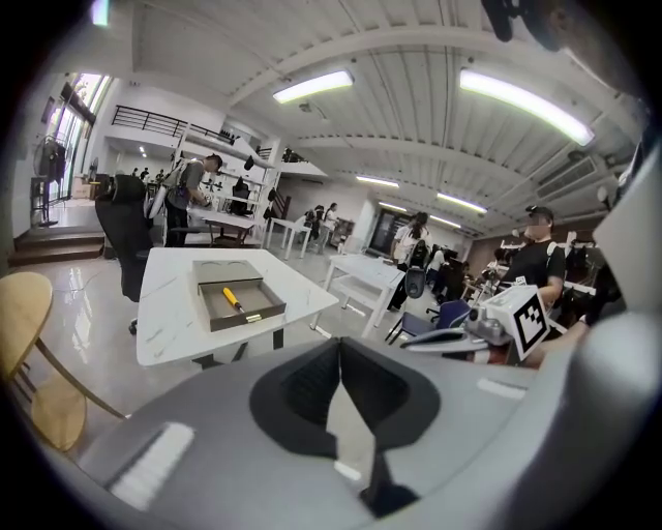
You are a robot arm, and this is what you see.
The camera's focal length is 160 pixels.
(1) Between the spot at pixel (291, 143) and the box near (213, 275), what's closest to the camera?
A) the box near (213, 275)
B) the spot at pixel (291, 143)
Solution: A)
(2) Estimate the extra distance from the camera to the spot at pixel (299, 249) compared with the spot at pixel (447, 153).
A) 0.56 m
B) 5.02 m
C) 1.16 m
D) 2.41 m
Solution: D)
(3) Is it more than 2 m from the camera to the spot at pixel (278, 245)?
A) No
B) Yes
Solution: B)
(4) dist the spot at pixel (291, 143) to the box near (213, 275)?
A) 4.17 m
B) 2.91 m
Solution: A)
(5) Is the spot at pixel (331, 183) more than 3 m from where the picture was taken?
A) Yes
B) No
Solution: A)
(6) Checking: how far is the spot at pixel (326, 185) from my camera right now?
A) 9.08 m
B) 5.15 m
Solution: B)
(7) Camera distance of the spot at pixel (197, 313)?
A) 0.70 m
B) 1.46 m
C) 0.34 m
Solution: C)
